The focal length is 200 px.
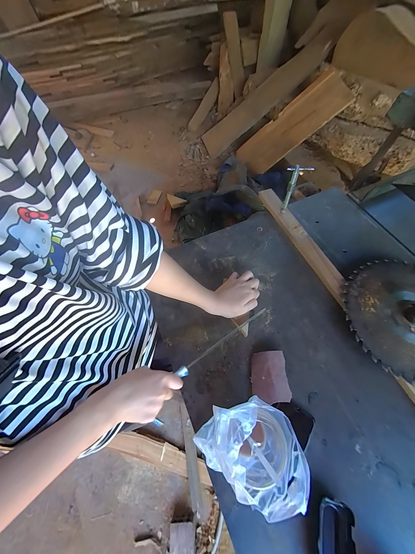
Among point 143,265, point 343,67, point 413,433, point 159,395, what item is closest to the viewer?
point 143,265

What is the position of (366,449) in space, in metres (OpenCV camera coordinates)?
(0.290, 0.315, 0.371)

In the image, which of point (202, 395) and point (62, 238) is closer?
point (62, 238)

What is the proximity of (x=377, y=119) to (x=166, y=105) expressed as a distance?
194.9 centimetres

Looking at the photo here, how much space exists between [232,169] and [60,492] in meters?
2.14

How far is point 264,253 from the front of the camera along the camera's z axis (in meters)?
0.57

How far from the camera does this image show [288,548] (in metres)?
0.32

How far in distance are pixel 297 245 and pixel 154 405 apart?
20.08 inches

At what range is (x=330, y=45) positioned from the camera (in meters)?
1.55

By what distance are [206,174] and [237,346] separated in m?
1.60

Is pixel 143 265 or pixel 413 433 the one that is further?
pixel 413 433

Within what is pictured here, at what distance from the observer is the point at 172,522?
2.662ft

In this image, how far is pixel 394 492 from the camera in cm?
34.5

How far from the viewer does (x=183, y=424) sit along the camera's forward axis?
97.9 centimetres

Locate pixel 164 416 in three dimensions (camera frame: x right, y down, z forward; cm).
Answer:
(-21.3, 69.2, 100.6)

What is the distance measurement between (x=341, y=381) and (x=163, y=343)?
0.39 metres

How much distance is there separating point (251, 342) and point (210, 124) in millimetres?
2343

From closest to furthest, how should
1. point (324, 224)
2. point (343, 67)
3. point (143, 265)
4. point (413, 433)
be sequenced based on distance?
point (143, 265) < point (413, 433) < point (324, 224) < point (343, 67)

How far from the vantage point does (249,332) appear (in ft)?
1.55

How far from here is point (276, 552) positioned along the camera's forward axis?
31.4 cm

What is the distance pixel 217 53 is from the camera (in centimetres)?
196.7

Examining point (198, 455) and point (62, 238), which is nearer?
point (62, 238)

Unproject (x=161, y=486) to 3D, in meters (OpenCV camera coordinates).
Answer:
(-0.201, 0.923, 0.896)
